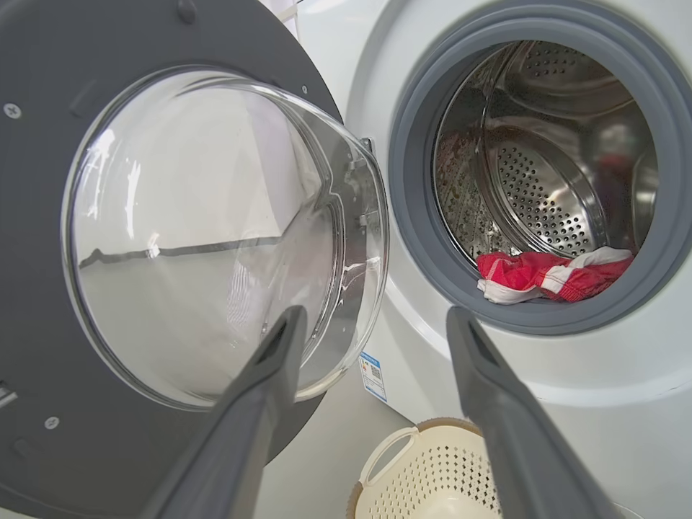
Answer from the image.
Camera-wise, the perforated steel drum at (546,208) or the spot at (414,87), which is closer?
spot at (414,87)
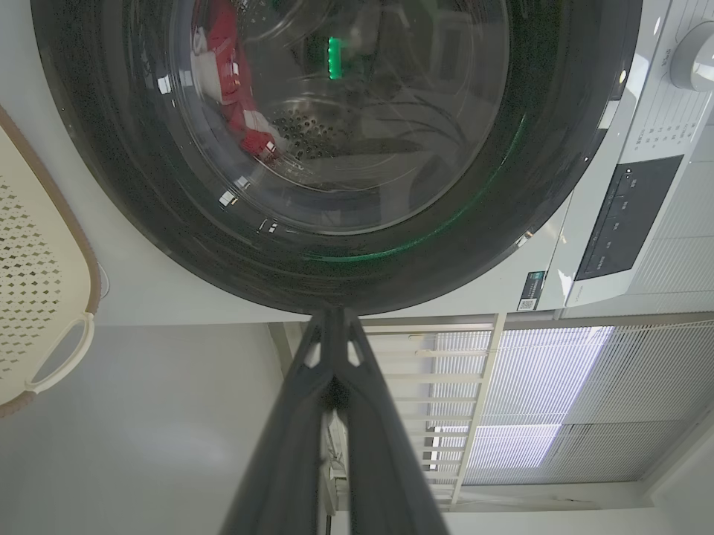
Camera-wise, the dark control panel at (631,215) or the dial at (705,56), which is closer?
dial
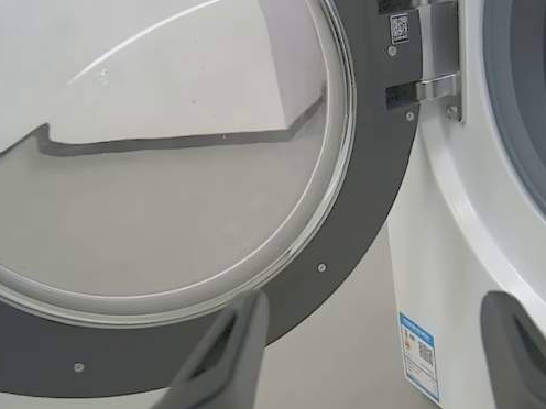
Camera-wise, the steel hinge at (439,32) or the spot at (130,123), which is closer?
spot at (130,123)
